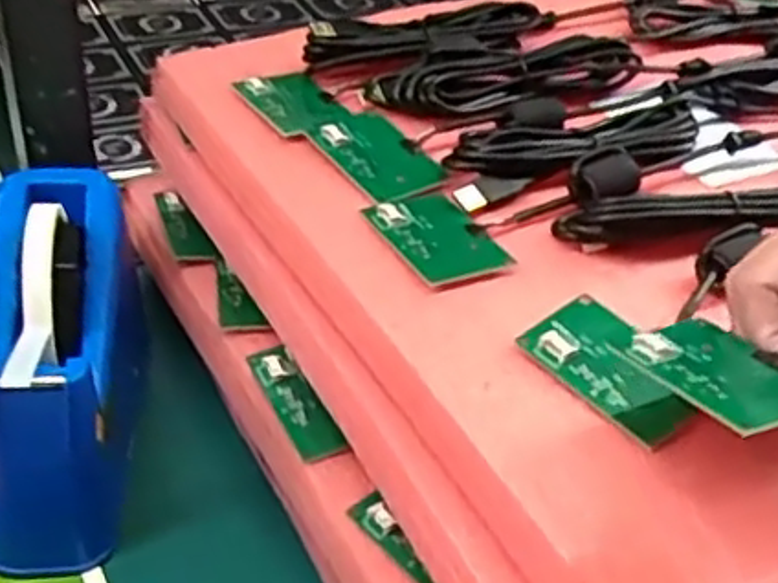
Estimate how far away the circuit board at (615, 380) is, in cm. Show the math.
Opposite edges: (547, 315), (684, 424)
Actual size ~ 7.0 cm
Apparent size = sqrt((684 - 547)**2 + (424 - 315)**2) = 175 px
Focal length ~ 1020 px
Depth = focal length * actual size / apparent size = 1020 * 7.0 / 175 = 40.8 cm
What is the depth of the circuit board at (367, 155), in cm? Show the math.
Opposite edges: (306, 132), (444, 175)
Actual size ~ 7.3 cm
Apparent size = sqrt((444 - 306)**2 + (175 - 132)**2) = 145 px
Depth = focal length * actual size / apparent size = 1020 * 7.3 / 145 = 51.4 cm
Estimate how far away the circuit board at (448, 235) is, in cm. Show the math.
Opposite edges: (363, 211), (514, 263)
Actual size ~ 7.3 cm
Apparent size = sqrt((514 - 363)**2 + (263 - 211)**2) = 160 px
Depth = focal length * actual size / apparent size = 1020 * 7.3 / 160 = 46.5 cm
